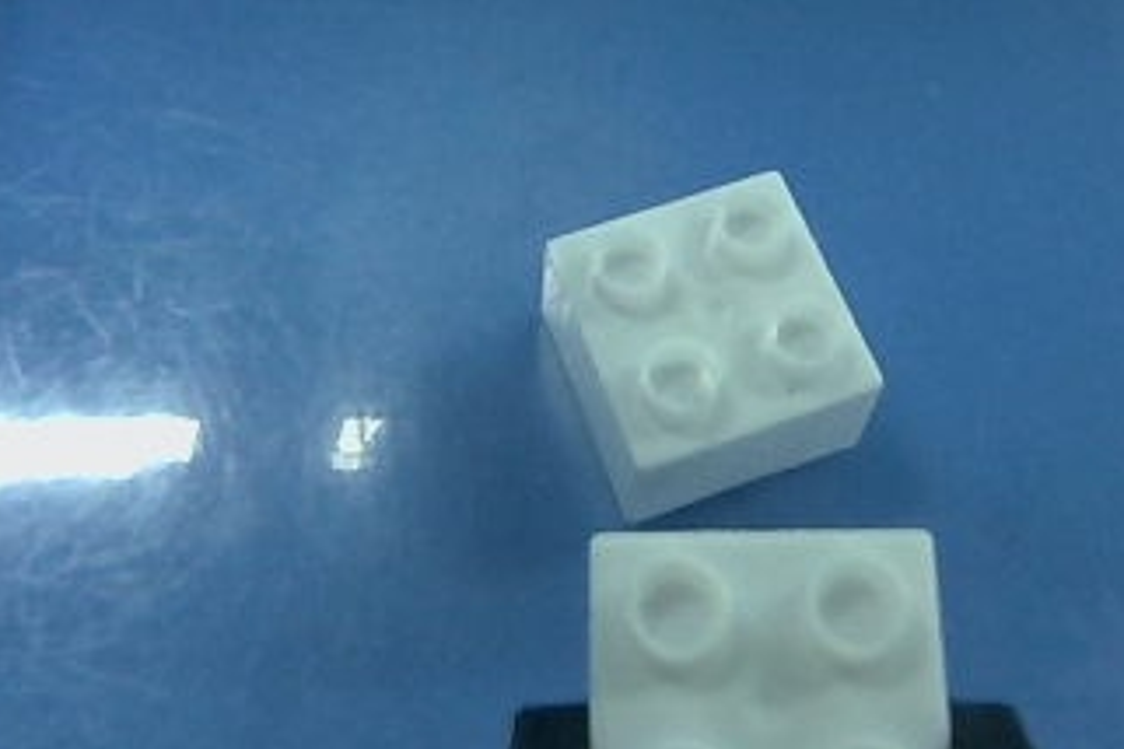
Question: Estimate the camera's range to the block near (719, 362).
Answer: 0.192 m

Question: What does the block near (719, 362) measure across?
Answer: 0.033 m

